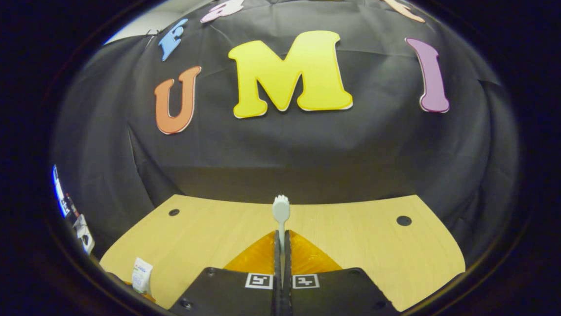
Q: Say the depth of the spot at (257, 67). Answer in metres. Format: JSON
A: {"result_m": 0.411}
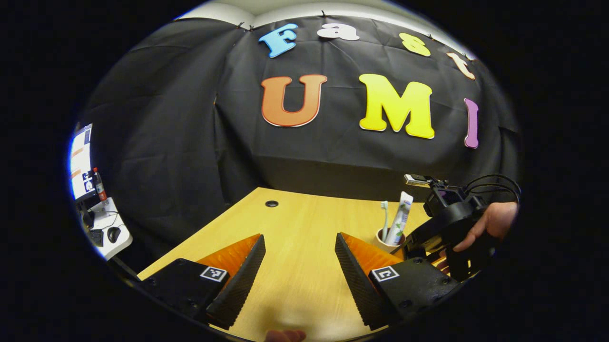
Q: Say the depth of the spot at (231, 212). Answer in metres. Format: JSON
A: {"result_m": 0.452}
